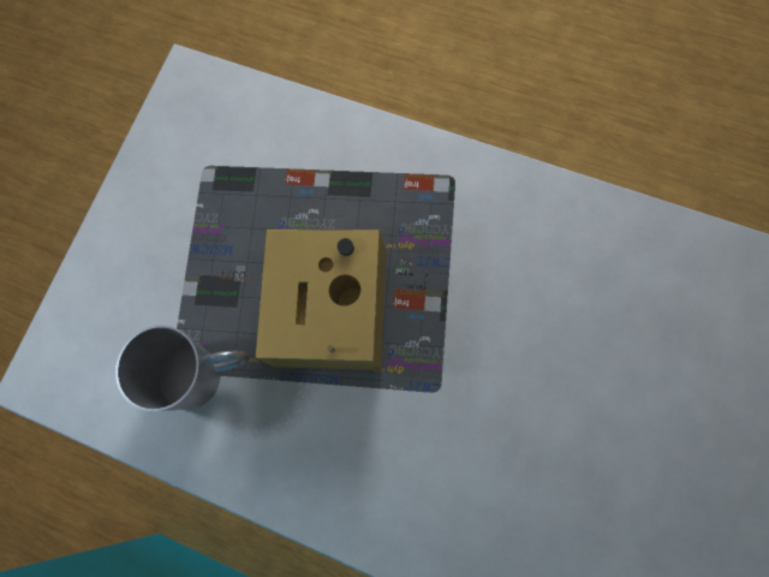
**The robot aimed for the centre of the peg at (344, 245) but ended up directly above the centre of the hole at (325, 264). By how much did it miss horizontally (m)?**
0.03 metres

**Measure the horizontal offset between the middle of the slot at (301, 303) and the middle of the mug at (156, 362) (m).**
0.17 metres

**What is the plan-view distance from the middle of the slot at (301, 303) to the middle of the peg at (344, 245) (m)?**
0.08 metres

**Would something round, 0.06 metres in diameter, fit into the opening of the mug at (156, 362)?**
yep

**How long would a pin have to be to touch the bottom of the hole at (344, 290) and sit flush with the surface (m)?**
0.06 metres

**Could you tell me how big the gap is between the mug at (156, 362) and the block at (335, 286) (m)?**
0.02 metres

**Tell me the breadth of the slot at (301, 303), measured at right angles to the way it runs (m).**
0.01 metres

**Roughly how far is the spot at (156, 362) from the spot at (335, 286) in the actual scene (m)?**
0.23 metres

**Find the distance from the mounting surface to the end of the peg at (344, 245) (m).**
0.01 metres

